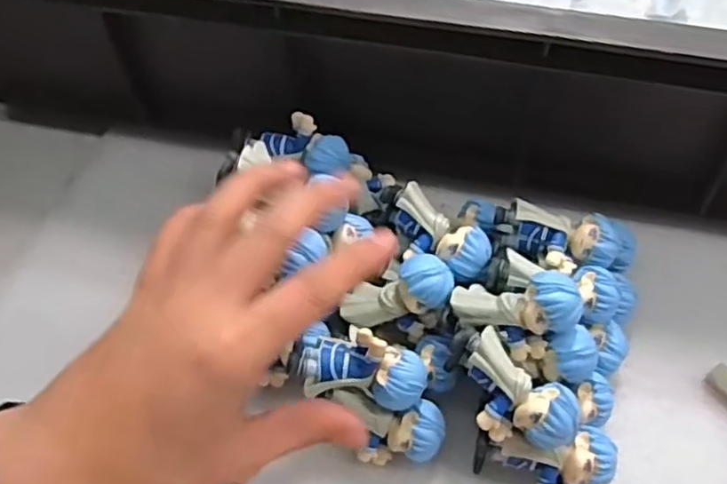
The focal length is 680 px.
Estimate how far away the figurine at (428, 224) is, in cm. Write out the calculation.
Opposite edges: (378, 200), (489, 265)
Actual size ≈ 6.5 cm
Size in pixels = √((489 - 378)² + (265 - 200)²) = 129 px
Depth = focal length · actual size / size in pixels = 680 · 6.5 / 129 = 34.3 cm
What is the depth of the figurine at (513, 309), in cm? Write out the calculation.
Opposite edges: (456, 321), (581, 296)
Actual size ≈ 5.8 cm
Size in pixels = √((581 - 456)² + (321 - 296)²) = 127 px
Depth = focal length · actual size / size in pixels = 680 · 5.8 / 127 = 31.1 cm
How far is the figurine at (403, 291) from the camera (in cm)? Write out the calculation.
Opposite edges: (339, 306), (449, 306)
Actual size ≈ 5.4 cm
Size in pixels = 449 - 339 = 110 px
Depth = focal length · actual size / size in pixels = 680 · 5.4 / 110 = 33.4 cm
